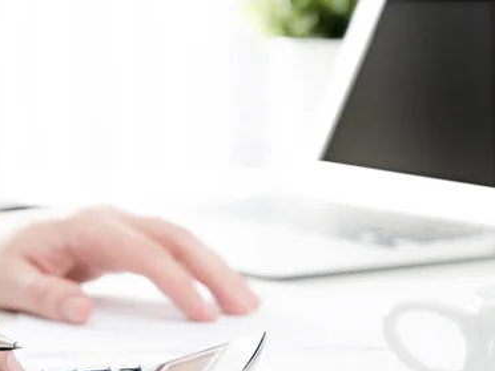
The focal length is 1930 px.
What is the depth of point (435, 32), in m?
1.41
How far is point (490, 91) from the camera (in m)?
1.34
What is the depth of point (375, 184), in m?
1.43
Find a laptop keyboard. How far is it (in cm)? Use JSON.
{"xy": [354, 222], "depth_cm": 141.1}
